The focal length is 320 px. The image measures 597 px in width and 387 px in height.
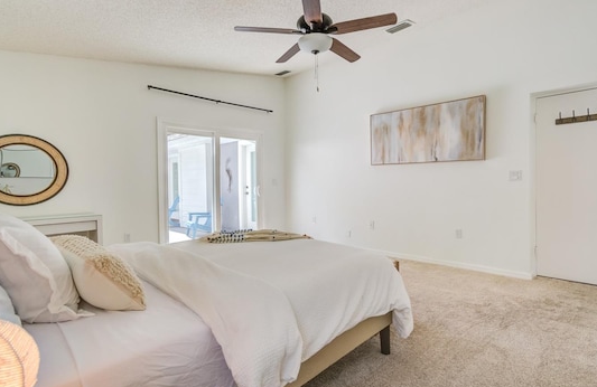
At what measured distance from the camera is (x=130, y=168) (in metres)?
4.35

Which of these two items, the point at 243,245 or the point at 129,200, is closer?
the point at 243,245

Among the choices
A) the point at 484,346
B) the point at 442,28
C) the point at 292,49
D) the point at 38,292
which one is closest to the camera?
the point at 38,292

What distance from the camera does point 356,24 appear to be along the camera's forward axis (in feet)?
8.41

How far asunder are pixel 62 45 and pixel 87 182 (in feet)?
5.22

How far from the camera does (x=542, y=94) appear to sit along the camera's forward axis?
3431 millimetres

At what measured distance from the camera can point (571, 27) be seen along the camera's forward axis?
10.4ft

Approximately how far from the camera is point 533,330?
2.33 m

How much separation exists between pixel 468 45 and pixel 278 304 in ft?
13.1

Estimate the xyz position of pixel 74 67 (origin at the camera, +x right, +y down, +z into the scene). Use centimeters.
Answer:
(-273, -154, 388)

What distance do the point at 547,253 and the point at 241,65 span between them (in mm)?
4685

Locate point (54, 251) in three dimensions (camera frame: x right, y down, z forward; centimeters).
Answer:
(-102, 24, 135)

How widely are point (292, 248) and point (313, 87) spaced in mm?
4028

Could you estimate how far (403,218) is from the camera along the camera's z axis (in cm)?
451

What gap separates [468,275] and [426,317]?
1.41 meters

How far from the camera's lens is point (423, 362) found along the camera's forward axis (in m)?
1.96

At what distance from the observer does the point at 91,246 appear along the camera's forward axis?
1.58 m

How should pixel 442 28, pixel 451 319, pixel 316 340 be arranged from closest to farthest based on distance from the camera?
pixel 316 340 < pixel 451 319 < pixel 442 28

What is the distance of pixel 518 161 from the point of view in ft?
11.7

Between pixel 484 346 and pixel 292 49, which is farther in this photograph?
pixel 292 49

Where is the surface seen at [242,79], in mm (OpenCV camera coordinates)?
(-954, -1945, 5428)

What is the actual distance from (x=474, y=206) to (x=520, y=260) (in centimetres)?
75

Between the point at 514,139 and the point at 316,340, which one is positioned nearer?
the point at 316,340
